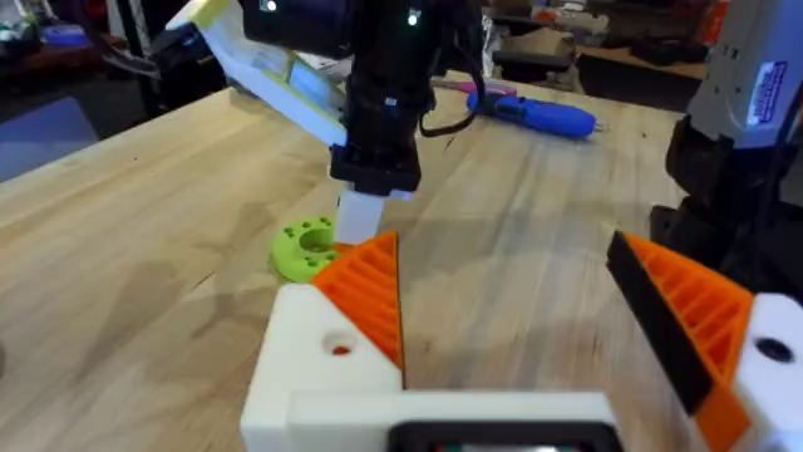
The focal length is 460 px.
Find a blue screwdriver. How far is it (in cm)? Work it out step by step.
Pixel: (567, 121)
Endpoints: (484, 101), (595, 128)
Size in the image = √((595 - 484)² + (128 - 101)²) = 114 px
Real size ≈ 17.9 cm
Distance = focal length · real size / size in the image = 460 · 17.9 / 114 = 72.2 cm
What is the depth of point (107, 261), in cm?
43.0
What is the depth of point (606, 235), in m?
0.515
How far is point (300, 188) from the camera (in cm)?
55.5
